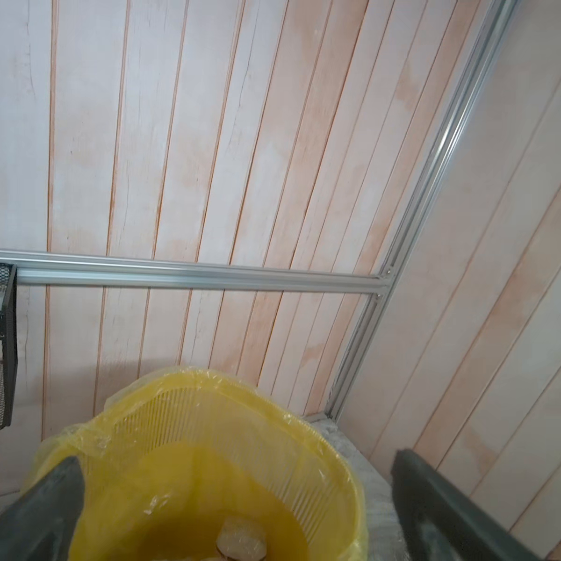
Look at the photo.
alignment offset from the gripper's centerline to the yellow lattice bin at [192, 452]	left: 6.1 centimetres and down: 27.9 centimetres
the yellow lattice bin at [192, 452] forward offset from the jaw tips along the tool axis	21.3 centimetres
